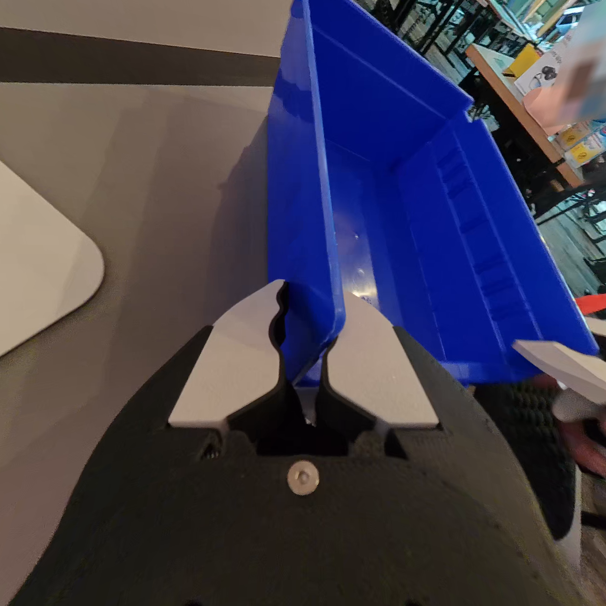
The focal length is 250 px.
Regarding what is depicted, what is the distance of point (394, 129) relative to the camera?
0.29 meters

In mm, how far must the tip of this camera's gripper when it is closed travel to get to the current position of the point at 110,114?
193

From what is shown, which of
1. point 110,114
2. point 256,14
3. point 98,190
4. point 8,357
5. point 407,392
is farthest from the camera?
point 256,14

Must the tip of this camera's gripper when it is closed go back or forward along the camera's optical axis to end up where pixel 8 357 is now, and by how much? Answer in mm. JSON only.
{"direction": "back", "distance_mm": 28}

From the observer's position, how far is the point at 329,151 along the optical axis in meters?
0.29

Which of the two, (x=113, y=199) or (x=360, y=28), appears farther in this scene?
(x=360, y=28)

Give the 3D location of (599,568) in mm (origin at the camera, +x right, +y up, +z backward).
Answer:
(1611, -1442, -1380)

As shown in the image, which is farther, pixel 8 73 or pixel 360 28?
pixel 360 28

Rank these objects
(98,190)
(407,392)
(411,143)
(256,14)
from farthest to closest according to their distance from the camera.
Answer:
(256,14)
(411,143)
(98,190)
(407,392)

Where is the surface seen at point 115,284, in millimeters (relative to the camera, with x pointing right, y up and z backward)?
(-107, 10, -146)

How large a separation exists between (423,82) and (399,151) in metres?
0.07

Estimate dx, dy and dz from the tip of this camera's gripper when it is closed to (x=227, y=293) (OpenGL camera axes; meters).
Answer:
(-0.053, -0.004, -0.032)

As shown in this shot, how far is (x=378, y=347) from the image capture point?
0.277 ft

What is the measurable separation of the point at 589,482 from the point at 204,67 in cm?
276.4

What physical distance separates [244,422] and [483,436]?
5.8 cm

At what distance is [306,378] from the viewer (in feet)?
0.41

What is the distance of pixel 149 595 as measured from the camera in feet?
0.12

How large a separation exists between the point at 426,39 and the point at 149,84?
4.90m

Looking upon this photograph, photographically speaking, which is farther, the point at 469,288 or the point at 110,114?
the point at 469,288

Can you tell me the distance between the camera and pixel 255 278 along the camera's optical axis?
19.0 centimetres

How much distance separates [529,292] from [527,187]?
65.46 inches

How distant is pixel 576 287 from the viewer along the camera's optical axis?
302.6 cm

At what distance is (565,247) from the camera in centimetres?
340.1

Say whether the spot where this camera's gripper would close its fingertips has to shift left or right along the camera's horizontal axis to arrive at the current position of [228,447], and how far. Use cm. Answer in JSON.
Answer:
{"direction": "left", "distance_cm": 1.7}

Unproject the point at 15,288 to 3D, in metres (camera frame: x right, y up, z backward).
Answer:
(-0.139, 0.007, -0.123)

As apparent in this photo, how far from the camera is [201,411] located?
0.07 metres

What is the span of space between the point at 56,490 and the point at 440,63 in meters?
5.95
